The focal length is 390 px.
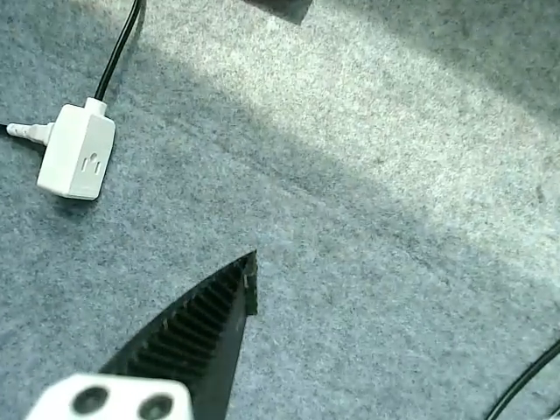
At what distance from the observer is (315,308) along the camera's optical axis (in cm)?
23.8

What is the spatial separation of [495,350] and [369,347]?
76mm

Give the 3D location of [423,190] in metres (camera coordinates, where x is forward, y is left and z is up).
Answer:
(0.237, -0.086, 0.012)

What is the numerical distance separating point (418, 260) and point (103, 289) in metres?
0.190

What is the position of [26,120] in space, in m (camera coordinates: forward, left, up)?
(0.237, 0.151, 0.054)

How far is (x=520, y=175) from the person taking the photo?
23.6 centimetres

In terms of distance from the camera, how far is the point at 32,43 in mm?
236

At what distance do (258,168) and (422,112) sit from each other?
10.3cm

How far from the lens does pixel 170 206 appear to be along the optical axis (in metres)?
0.237

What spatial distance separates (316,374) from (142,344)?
172 mm

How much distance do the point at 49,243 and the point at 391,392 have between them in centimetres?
22.4

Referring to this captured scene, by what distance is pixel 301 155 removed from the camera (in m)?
0.236

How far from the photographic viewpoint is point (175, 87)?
23.6 cm

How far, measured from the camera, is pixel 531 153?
236 mm

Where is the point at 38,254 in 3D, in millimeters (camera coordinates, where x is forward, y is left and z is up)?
(238, 144, -26)

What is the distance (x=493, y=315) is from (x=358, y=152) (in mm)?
127

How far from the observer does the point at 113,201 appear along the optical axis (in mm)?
237

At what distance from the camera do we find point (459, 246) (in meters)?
0.237
